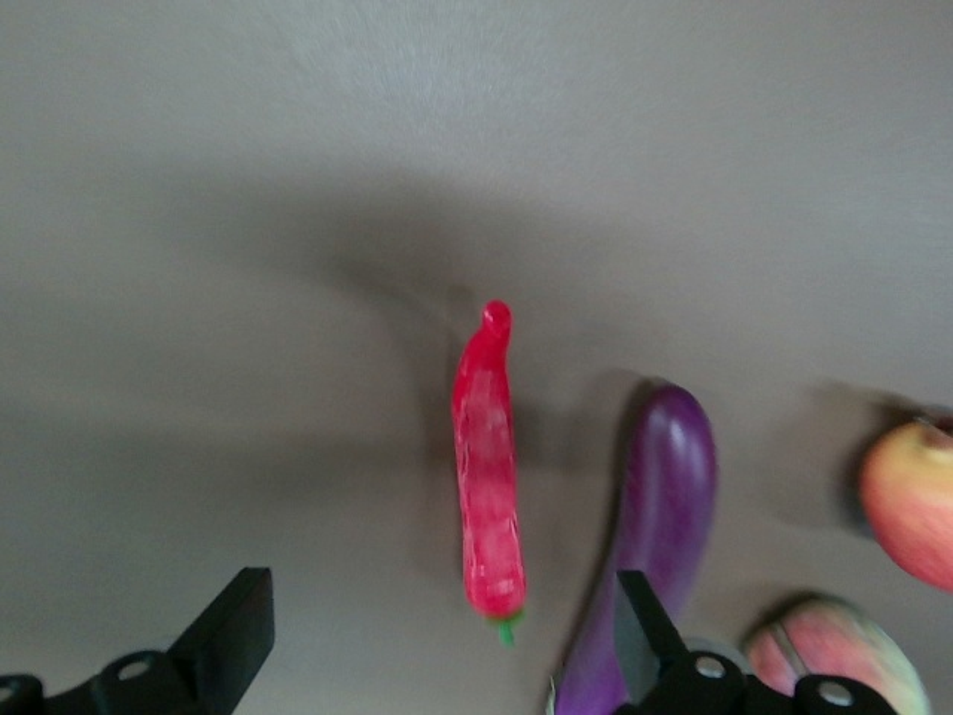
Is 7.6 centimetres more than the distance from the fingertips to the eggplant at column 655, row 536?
no

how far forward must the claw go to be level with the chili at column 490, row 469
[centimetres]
7.8 centimetres

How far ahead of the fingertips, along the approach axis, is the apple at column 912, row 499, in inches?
3.6 inches

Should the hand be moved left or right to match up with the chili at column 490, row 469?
right

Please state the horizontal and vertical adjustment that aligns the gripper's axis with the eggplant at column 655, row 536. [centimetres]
8.8 centimetres right, 2.2 centimetres down

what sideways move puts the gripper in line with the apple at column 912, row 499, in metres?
0.202 metres right

